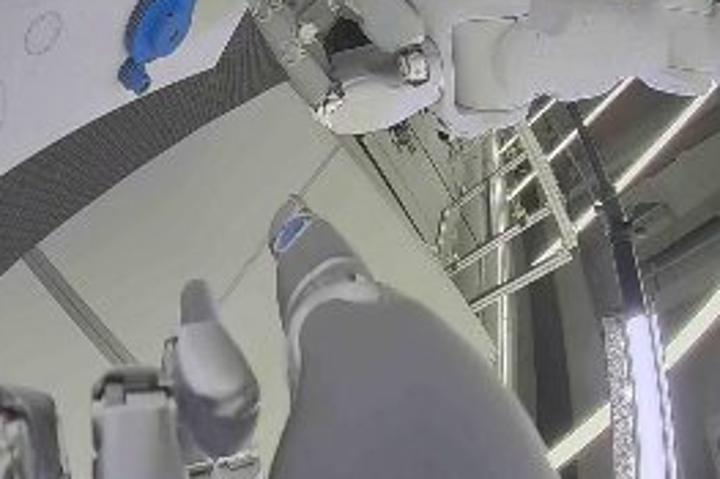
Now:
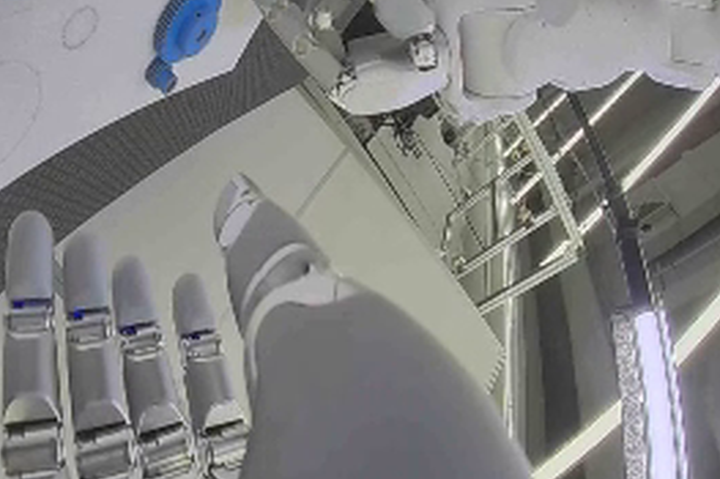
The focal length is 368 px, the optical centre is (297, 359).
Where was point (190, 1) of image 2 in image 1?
[161, 0]
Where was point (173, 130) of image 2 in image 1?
[153, 128]
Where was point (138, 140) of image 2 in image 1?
[115, 141]
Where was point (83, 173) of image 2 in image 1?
[58, 176]
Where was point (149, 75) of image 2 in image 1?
[121, 76]
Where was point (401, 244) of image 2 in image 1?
[392, 241]
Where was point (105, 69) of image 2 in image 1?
[74, 73]
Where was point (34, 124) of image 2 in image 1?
[1, 132]
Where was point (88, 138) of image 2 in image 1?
[61, 141]
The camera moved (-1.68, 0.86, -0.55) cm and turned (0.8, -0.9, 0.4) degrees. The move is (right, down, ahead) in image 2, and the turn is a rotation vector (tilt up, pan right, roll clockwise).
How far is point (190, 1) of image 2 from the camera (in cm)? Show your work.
Match in image 1: (161, 0)
Lens distortion: too large to triangulate
Depth ≈ 20.5 cm
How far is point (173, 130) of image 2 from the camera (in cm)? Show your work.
Match in image 1: (153, 128)
Lens distortion: too large to triangulate
Depth ≈ 38.4 cm
